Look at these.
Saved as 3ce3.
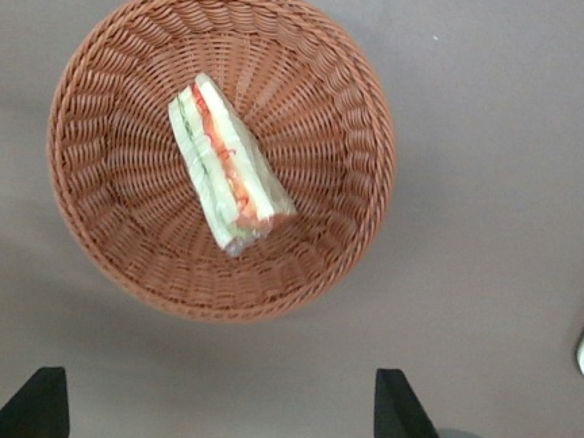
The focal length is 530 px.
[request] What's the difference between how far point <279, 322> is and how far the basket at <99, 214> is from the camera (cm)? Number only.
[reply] 7.2
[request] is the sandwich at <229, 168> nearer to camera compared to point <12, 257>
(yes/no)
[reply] Yes
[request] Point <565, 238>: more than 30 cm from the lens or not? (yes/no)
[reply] Yes
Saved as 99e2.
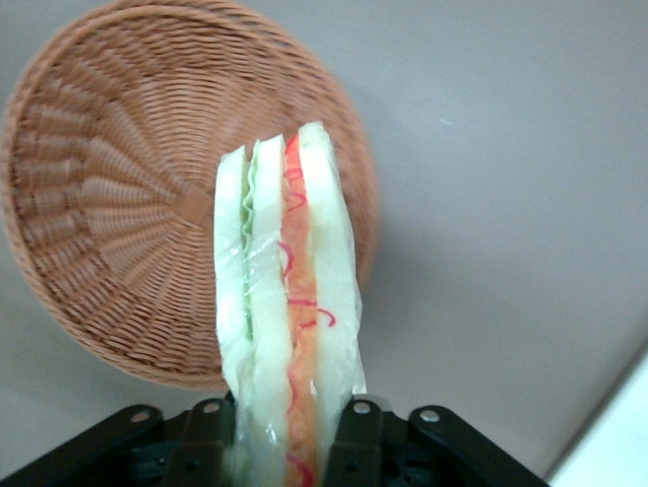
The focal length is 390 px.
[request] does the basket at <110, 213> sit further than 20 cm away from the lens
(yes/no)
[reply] Yes
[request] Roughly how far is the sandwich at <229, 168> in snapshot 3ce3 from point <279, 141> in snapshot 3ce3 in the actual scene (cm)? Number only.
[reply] 8.9
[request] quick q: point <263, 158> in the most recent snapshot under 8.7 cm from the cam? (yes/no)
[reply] No
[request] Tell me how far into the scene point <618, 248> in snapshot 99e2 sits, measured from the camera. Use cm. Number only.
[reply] 31.9
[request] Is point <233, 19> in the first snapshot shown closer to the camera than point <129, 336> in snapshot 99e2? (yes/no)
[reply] No
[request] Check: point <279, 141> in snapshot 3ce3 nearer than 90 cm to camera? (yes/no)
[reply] Yes
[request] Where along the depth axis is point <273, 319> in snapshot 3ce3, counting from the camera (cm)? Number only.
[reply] 54.4
